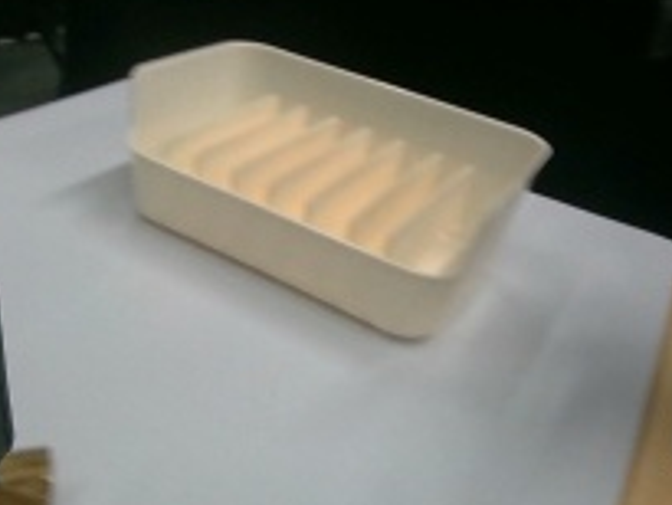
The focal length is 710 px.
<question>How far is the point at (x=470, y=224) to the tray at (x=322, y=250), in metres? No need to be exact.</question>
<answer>approx. 0.12 metres</answer>
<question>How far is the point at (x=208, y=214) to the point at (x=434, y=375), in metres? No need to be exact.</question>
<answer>approx. 0.16 metres</answer>
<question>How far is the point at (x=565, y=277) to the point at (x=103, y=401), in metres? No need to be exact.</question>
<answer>approx. 0.33 metres</answer>
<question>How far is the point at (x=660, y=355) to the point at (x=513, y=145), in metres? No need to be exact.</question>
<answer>approx. 0.16 metres</answer>
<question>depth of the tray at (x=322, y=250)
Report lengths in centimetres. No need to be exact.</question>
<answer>approx. 39 centimetres</answer>
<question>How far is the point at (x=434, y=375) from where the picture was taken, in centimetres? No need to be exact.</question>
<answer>approx. 38 centimetres</answer>
